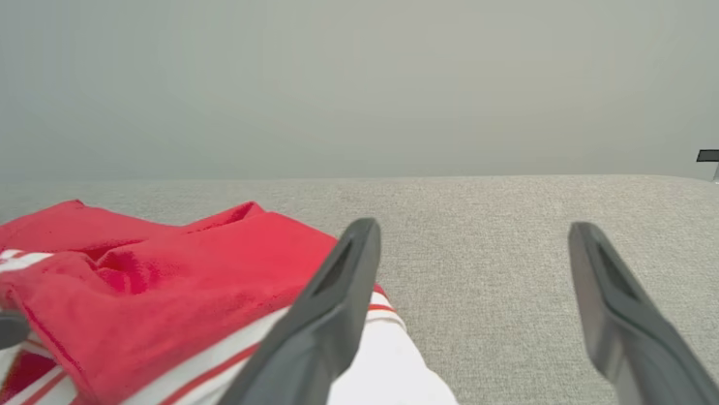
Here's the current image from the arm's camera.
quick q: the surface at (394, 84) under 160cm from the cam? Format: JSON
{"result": true}
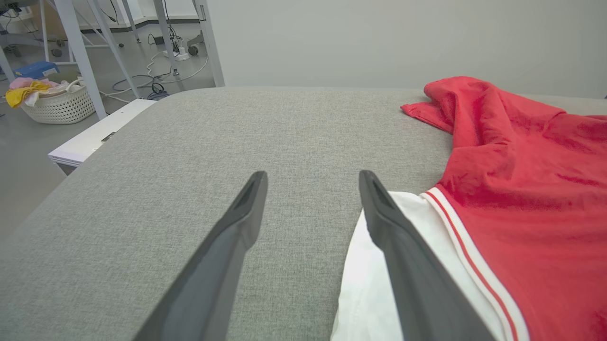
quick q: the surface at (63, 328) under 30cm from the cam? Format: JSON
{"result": true}
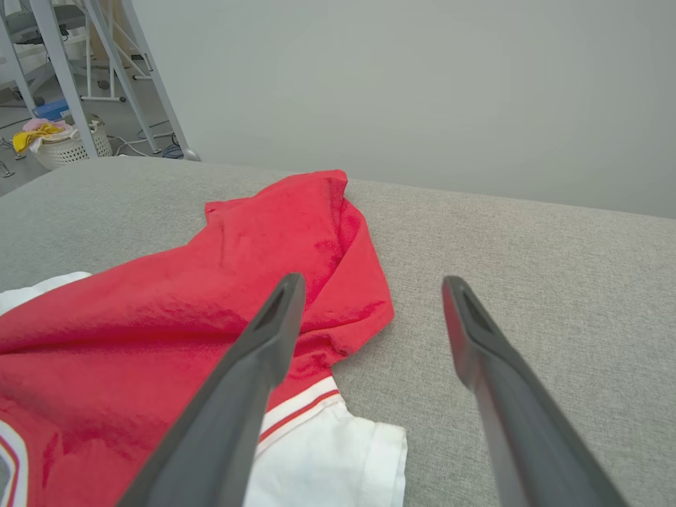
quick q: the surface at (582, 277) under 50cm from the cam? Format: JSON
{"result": true}
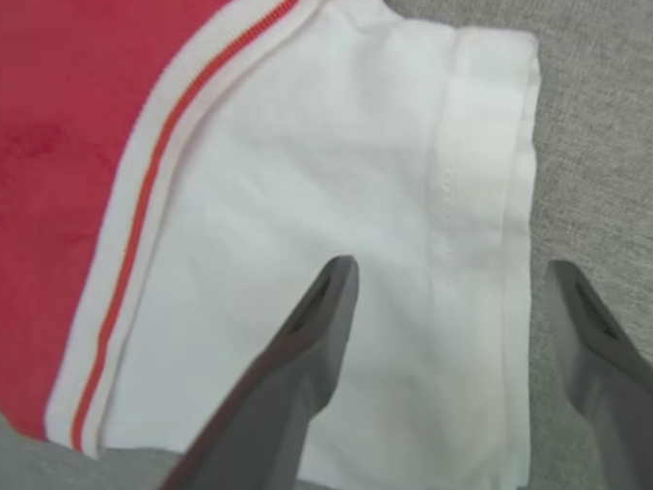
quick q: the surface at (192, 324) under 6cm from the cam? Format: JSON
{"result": false}
